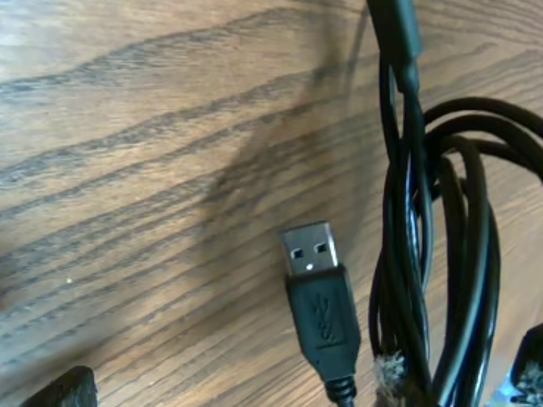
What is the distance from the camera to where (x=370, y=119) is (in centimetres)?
19.2

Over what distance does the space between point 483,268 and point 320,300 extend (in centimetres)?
4.3

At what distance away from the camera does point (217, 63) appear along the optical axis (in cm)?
12.3

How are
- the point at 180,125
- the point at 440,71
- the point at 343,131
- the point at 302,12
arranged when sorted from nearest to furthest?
the point at 180,125, the point at 302,12, the point at 343,131, the point at 440,71

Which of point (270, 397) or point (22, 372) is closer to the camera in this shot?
point (22, 372)

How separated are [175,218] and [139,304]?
2.6 centimetres

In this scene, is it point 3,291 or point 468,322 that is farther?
point 468,322

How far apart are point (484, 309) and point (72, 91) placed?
11.2 cm

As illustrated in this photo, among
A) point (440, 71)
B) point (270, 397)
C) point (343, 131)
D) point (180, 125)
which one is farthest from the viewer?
point (440, 71)

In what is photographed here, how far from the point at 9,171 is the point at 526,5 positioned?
0.306m

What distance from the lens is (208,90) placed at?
0.123 metres

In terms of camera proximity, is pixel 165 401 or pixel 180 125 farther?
pixel 165 401

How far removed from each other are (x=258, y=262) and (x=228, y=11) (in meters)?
0.081

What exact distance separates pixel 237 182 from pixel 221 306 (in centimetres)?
4.2

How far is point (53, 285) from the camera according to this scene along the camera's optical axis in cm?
10.4

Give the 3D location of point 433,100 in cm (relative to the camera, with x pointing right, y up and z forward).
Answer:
(7.7, 4.9, 23.5)

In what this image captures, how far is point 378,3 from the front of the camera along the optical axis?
148mm

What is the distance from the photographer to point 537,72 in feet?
1.190

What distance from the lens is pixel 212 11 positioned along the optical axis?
0.383 ft

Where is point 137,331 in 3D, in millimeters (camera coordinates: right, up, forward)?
(-37, -36, 129)

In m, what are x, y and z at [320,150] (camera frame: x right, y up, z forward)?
(0.017, 0.018, 0.171)

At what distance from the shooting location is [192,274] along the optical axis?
0.140 m

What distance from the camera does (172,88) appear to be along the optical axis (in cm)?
11.4
